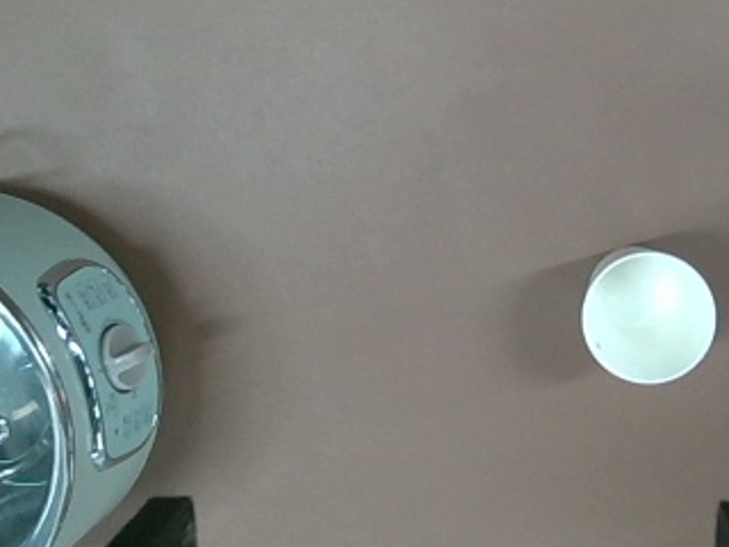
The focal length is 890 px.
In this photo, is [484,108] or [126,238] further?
[126,238]

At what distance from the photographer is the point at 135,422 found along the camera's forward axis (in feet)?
1.853

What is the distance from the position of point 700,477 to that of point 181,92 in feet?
1.421

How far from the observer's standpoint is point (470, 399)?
60.2 cm

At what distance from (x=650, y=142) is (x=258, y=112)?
25.6 centimetres

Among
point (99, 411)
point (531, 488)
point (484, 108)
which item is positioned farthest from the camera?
point (531, 488)

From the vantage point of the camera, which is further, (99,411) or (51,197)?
(51,197)

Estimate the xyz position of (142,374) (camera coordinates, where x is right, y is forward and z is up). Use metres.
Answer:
(-0.131, 0.567, -0.060)

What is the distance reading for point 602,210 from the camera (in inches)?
22.12

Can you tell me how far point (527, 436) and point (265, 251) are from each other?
0.709 ft

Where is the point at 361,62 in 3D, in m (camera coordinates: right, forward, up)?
(-0.001, 0.572, 0.137)

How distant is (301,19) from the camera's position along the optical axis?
57.4cm

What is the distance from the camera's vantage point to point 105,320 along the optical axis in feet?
1.798

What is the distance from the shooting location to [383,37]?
56.6 cm

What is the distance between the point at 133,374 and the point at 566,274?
0.898 ft

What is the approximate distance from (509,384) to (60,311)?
27.9 cm

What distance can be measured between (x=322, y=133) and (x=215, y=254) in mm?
109

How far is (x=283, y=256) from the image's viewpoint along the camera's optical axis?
0.607 metres

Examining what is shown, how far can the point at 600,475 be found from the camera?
1.956 feet

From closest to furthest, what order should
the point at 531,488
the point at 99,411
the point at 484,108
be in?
the point at 99,411, the point at 484,108, the point at 531,488

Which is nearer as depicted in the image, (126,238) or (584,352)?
(584,352)

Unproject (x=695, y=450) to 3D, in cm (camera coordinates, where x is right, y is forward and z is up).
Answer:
(22.5, 58.1, -12.1)

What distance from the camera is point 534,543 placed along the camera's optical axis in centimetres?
61.4
